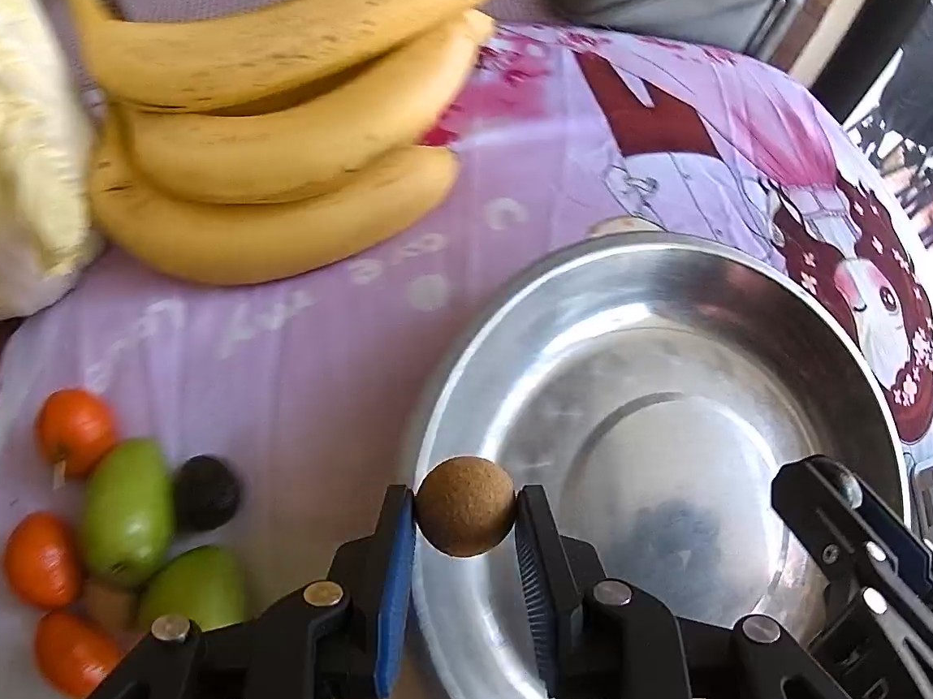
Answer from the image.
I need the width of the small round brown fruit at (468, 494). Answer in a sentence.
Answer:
A grasp on the small round brown fruit at (468, 494) requires a jaw opening of about 24 mm.
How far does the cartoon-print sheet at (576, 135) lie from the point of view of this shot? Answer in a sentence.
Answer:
In camera coordinates, the cartoon-print sheet at (576, 135) has a depth of 260 mm.
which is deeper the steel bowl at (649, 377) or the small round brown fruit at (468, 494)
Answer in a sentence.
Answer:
Ranking the steel bowl at (649, 377) and the small round brown fruit at (468, 494) by depth, the farther comes out as the steel bowl.
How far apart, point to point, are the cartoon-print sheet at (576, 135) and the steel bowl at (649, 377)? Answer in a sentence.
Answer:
Taking depth into account, the cartoon-print sheet at (576, 135) and the steel bowl at (649, 377) are 151 mm apart.
